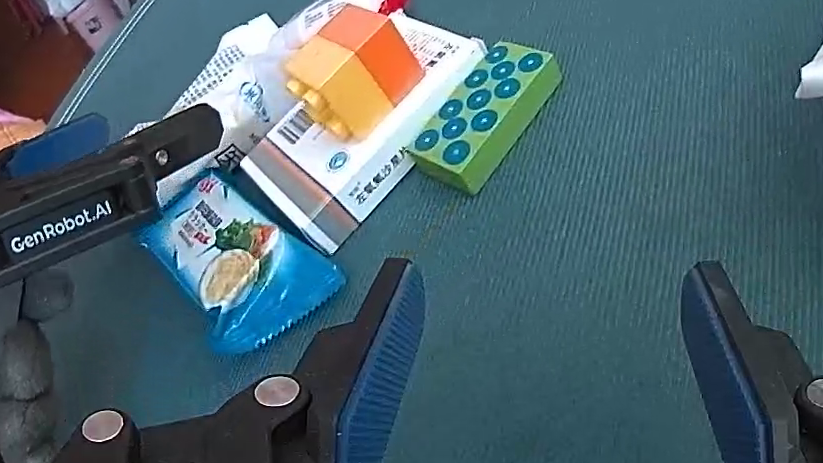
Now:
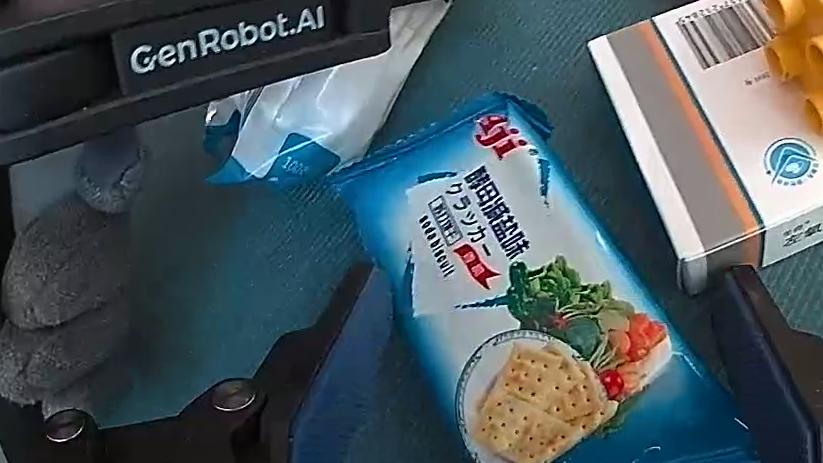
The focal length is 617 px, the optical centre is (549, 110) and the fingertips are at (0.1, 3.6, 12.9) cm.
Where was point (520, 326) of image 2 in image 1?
[220, 251]
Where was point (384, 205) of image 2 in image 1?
[162, 234]
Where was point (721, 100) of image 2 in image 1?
[307, 147]
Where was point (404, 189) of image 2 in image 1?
[169, 224]
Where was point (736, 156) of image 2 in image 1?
[312, 171]
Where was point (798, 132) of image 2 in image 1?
[340, 145]
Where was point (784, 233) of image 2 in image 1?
[349, 195]
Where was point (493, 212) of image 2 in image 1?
[207, 215]
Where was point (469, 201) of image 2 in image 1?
[197, 215]
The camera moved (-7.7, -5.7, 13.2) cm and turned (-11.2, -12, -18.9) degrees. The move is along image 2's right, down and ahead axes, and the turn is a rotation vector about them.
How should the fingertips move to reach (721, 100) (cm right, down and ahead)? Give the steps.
In image 1: (307, 147)
Lens distortion: too large to triangulate
Depth ≈ 12.5 cm
Right of the camera = (x - centre x) × depth / focal length = (721 - 549) × 12.5 / 617 = 3.5 cm
Down from the camera = (y - centre y) × depth / focal length = (100 - 110) × 12.5 / 617 = -0.2 cm
Offset = (right, down, depth) - fingertips = (3.5, -0.2, 12.5) - (0.1, 3.6, 12.9) = (3.4, -3.8, -0.4) cm
Between the fingers? no
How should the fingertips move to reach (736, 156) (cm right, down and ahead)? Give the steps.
In image 1: (312, 171)
Lens distortion: too large to triangulate
Depth ≈ 11.6 cm
Right of the camera = (x - centre x) × depth / focal length = (736 - 549) × 11.6 / 617 = 3.5 cm
Down from the camera = (y - centre y) × depth / focal length = (156 - 110) × 11.6 / 617 = 0.9 cm
Offset = (right, down, depth) - fingertips = (3.5, 0.9, 11.6) - (0.1, 3.6, 12.9) = (3.4, -2.7, -1.3) cm
Between the fingers? no
